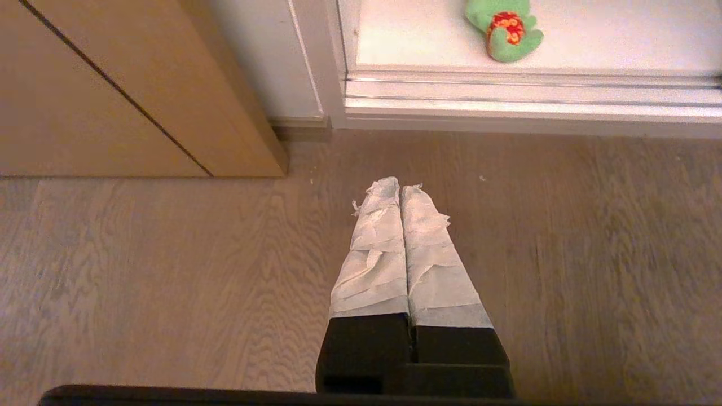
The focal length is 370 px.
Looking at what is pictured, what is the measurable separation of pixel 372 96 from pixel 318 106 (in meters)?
0.115

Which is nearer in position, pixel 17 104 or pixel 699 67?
pixel 17 104

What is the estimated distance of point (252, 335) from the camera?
66.4cm

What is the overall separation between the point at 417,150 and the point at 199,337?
0.557 metres

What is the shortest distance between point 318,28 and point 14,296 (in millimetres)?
775

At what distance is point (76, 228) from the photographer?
748mm

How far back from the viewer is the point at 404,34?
77.2 cm

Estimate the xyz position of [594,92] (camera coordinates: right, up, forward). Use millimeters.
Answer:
(457, 226, 713)

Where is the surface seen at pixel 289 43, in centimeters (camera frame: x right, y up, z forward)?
(-11.1, 25.1, 55.6)

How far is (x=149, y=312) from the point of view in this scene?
27.02 inches

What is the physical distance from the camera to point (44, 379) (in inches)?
25.96

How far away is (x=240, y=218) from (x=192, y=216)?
0.101 meters

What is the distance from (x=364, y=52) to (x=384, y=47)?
44 millimetres

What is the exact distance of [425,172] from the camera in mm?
752

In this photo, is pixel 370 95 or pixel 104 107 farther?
pixel 370 95

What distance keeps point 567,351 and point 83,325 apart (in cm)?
88.5

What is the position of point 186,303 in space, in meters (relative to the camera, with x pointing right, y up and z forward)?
(-0.330, -0.180, 0.688)

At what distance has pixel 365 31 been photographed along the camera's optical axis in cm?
78.1

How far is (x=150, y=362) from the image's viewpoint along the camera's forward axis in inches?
25.94

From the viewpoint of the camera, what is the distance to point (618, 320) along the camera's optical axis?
641 mm
